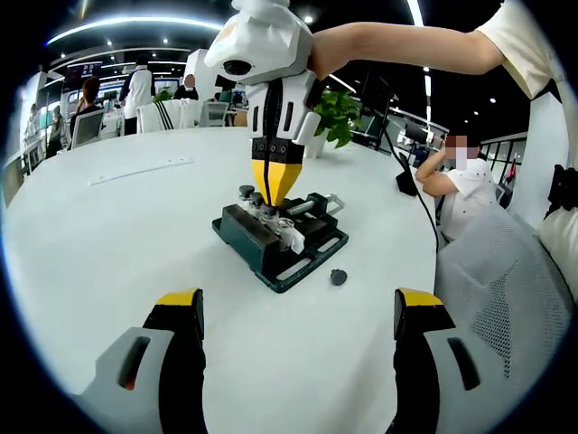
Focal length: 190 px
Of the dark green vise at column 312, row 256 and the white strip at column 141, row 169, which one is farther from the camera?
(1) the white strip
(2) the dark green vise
(1) the white strip
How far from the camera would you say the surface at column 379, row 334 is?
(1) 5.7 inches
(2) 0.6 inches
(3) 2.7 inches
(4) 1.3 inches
(1) 5.7 inches
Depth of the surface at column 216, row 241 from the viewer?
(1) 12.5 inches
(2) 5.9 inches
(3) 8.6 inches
(3) 8.6 inches
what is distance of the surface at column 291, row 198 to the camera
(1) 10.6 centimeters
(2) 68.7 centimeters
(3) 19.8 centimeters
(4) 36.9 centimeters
(4) 36.9 centimeters
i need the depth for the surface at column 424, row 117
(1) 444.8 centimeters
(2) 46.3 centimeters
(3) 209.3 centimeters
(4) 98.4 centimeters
(1) 444.8 centimeters
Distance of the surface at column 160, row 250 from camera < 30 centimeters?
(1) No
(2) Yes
(2) Yes
